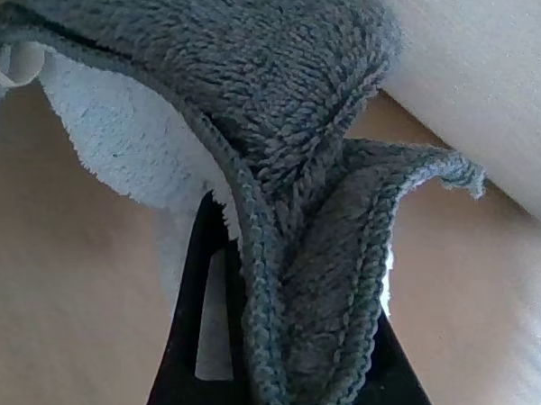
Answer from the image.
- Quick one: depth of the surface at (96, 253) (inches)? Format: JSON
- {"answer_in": 9.7}
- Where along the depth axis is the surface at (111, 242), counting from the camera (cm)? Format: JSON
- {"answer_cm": 25.0}
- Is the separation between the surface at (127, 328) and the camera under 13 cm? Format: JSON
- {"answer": false}
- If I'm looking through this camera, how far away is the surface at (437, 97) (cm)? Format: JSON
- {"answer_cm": 28.7}
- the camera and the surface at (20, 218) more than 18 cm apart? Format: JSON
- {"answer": true}
